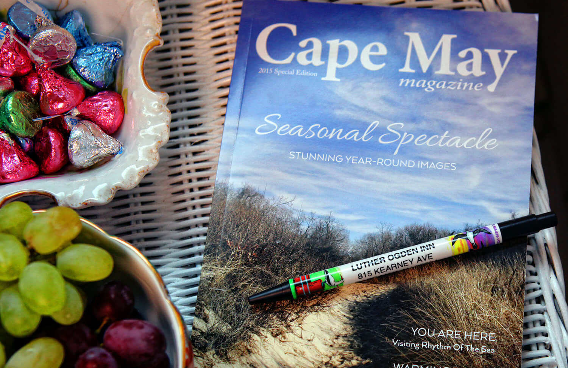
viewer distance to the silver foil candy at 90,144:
9.3 inches
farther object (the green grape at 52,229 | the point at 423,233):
the point at 423,233
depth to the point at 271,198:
10.2 inches
